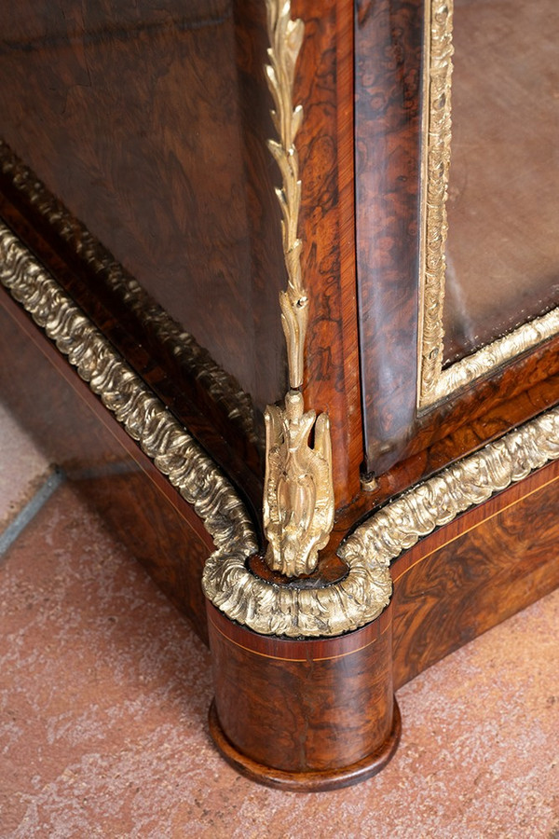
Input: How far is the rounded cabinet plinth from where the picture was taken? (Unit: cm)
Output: 102.4
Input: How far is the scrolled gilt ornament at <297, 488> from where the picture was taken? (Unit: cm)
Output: 96.8
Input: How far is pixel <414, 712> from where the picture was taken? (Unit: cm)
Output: 113.0
